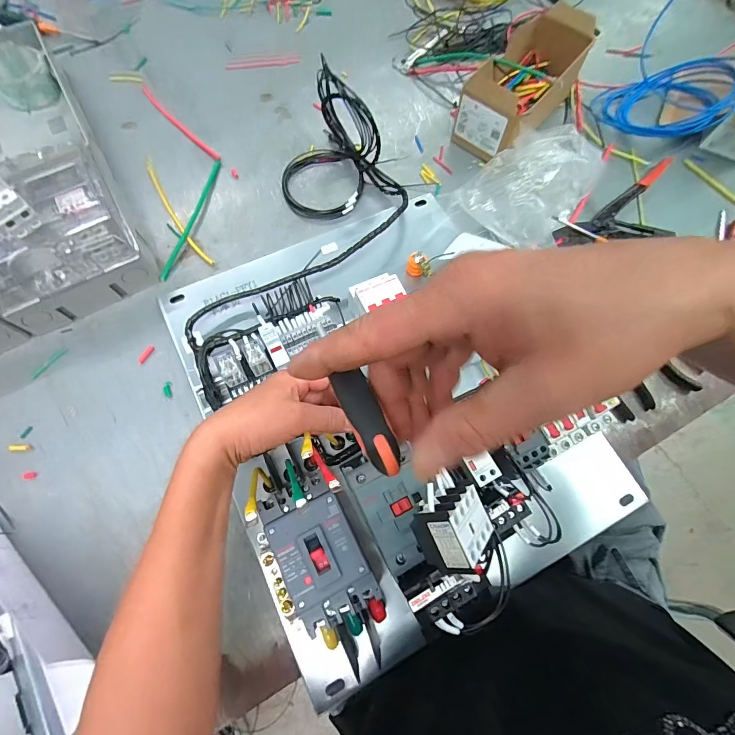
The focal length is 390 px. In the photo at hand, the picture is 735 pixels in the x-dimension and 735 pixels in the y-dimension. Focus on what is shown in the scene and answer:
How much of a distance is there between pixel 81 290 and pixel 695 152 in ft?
3.29

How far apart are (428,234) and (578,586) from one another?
0.48m

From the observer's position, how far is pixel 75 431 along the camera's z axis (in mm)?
463

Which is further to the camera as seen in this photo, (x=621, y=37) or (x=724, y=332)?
(x=621, y=37)

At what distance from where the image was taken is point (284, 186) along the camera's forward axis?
0.59 meters

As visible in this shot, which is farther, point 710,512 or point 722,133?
point 710,512

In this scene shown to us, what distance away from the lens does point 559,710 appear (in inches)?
13.12

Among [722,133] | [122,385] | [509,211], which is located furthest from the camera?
[722,133]

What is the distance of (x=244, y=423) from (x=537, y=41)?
757 mm

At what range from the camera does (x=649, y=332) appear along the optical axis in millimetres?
137

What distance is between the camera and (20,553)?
40.7cm

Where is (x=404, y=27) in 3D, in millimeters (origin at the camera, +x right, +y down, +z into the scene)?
(68, -624, 708)

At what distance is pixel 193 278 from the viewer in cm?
53.4

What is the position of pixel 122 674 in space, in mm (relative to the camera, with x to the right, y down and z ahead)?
(-162, 203, 255)

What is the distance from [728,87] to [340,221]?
62.5 centimetres

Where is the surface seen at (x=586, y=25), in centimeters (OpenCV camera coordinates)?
(33.5, -52.3, 59.1)

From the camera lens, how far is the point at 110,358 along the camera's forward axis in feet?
1.62

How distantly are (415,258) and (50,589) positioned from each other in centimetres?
55.0

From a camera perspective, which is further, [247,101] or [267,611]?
[247,101]

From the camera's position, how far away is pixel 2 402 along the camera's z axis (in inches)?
18.62

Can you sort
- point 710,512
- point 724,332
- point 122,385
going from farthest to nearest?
point 710,512 → point 122,385 → point 724,332

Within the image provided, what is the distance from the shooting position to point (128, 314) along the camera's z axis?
20.37 inches

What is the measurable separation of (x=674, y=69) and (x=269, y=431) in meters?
0.92
